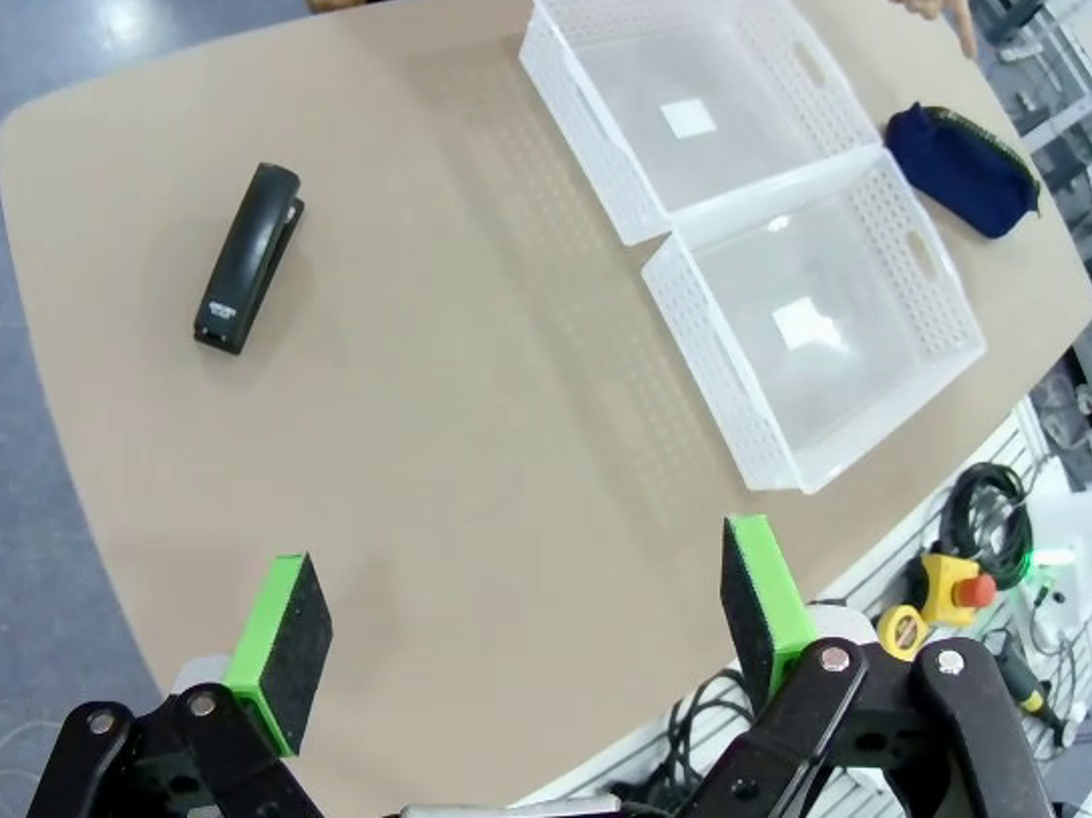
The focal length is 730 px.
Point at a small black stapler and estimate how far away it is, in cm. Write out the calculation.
Location: (268, 216)
Edges: (210, 344), (287, 171)
Apparent span = √((287 - 210)² + (344 - 171)²) = 189 px
Real span ≈ 11.9 cm
Distance = focal length · real span / apparent span = 730 · 11.9 / 189 = 46.0 cm
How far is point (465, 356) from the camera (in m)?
0.503
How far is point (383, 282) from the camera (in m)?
0.503
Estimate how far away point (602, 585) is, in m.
0.479
